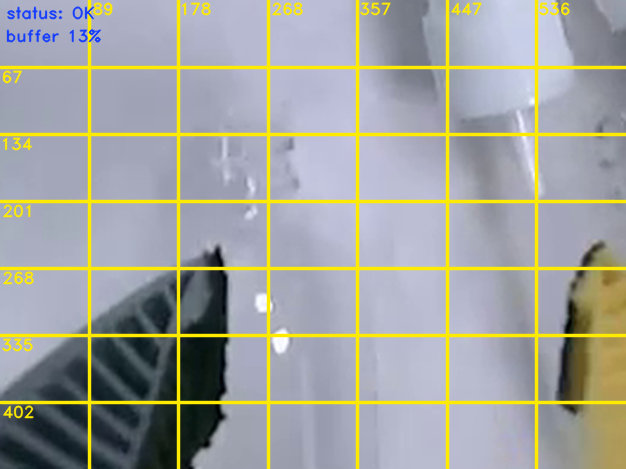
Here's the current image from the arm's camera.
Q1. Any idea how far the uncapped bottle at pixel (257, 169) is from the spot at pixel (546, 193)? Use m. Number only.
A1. 0.056

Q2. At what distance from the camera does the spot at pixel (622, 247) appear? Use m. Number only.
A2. 0.207

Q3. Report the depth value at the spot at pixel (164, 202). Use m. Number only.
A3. 0.215

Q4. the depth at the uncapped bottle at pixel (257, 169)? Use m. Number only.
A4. 0.211

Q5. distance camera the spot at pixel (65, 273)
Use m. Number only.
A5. 0.221

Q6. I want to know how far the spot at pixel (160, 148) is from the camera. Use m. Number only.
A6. 0.212

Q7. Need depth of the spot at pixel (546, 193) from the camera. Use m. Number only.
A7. 0.206

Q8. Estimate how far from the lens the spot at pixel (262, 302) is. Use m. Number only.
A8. 0.218

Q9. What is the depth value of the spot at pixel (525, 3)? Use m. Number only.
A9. 0.187

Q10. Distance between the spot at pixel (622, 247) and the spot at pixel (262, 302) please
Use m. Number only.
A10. 0.071

